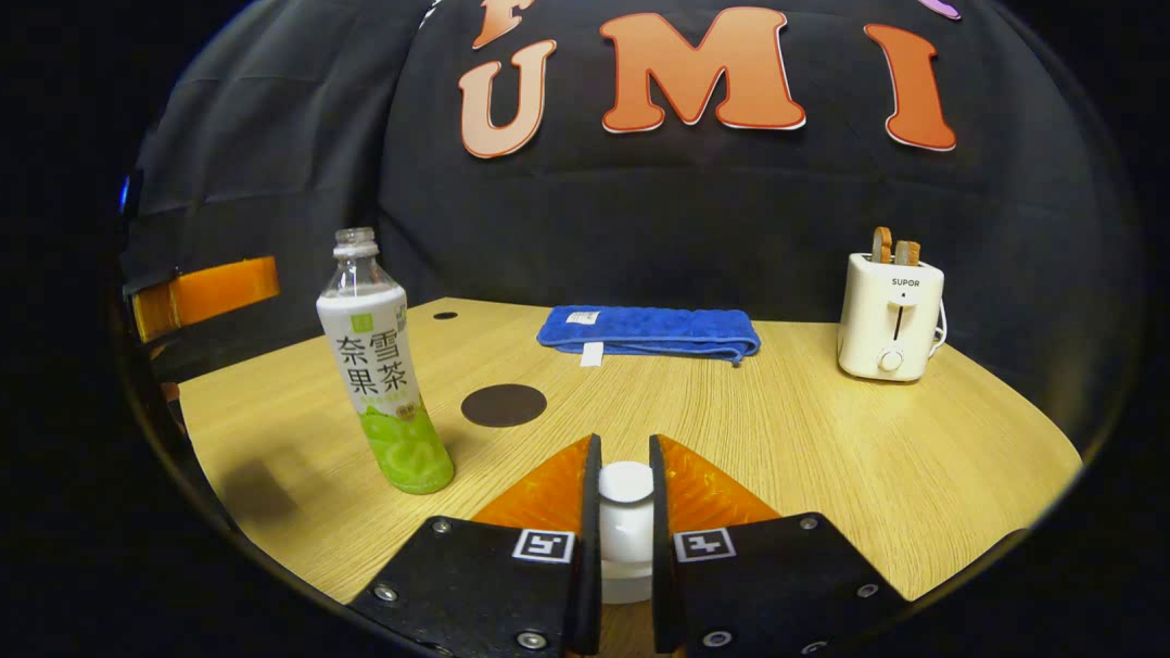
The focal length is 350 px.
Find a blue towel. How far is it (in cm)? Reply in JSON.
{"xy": [639, 330], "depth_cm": 58.1}
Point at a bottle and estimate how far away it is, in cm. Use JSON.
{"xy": [364, 298], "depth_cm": 16.2}
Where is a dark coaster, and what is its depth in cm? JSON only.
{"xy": [509, 404], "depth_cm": 37.2}
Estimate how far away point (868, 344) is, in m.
0.36
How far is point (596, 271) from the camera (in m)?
0.75
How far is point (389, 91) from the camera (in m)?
0.68
